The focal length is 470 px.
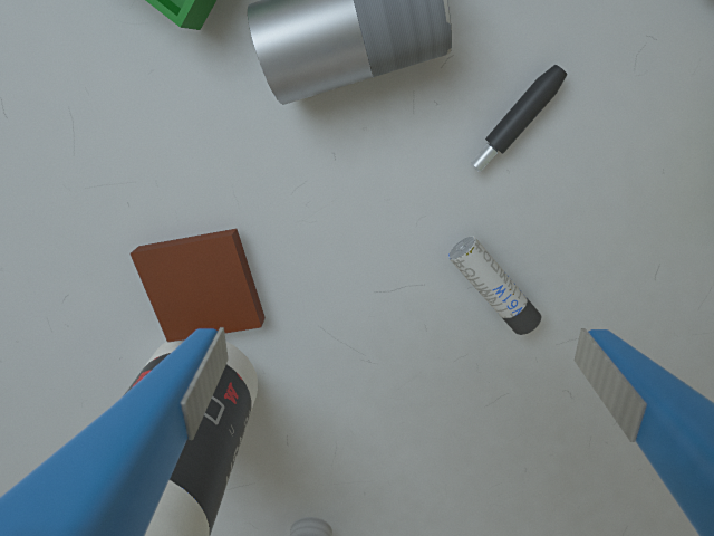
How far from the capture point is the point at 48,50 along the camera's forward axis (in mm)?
179

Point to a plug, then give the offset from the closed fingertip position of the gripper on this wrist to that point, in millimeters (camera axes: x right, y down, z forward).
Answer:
(520, 115), offset (51, -75, 67)

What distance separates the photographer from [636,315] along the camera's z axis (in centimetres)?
22.0

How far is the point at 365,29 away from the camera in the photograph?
14.4cm

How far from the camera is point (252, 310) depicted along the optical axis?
0.702ft

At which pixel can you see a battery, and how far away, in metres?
(343,40), 0.146 metres

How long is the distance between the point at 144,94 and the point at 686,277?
24.5 cm

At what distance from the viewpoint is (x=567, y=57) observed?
0.176 meters

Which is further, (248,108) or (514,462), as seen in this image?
(514,462)

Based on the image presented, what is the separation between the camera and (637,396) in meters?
0.085

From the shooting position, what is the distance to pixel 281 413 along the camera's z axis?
0.820 feet

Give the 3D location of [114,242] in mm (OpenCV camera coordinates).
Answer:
(-109, -11, 211)

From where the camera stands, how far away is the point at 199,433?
0.180 metres

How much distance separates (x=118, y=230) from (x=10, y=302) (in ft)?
0.232

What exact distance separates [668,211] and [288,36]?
0.557 feet

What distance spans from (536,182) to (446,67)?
60 millimetres

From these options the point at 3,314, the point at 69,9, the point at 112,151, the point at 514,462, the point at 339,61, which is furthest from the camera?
the point at 514,462

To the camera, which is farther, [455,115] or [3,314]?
[3,314]

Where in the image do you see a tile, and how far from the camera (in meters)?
[200, 284], 0.209 meters

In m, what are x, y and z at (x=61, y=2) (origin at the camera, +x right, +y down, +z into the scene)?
(-0.108, -0.097, 0.172)
